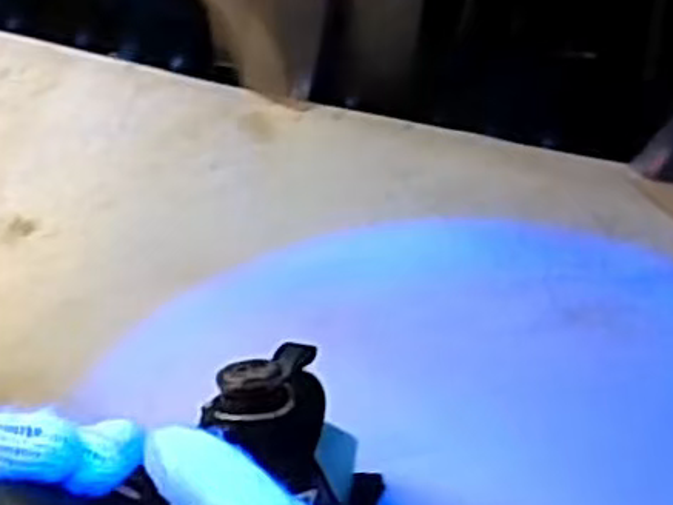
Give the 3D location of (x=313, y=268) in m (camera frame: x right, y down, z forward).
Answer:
(-0.013, 0.009, 0.559)

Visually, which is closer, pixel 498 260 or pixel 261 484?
pixel 261 484

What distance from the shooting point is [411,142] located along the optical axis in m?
0.61

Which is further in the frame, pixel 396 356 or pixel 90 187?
pixel 90 187

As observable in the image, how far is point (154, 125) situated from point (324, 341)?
199 mm

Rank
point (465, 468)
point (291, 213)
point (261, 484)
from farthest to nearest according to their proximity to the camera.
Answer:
point (291, 213), point (465, 468), point (261, 484)

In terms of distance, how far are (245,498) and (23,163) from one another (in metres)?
0.42

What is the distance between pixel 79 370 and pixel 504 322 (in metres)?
0.24

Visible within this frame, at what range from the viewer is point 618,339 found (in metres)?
0.55

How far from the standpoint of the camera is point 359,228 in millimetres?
574

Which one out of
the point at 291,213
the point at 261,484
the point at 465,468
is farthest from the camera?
the point at 291,213

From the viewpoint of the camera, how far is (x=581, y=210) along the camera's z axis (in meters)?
0.58

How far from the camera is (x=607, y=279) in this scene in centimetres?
56.4

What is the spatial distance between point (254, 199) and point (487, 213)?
145 mm

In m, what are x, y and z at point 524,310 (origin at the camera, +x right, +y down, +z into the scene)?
(0.107, 0.032, 0.555)

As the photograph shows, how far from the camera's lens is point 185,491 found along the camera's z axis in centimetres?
27.3

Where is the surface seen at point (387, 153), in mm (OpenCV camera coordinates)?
(32, -64, 610)

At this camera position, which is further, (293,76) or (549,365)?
(293,76)

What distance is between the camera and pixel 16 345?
56.1cm

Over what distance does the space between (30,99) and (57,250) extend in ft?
0.40

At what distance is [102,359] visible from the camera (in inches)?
21.67

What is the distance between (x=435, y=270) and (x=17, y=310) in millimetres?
246

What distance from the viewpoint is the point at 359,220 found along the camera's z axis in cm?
58.9
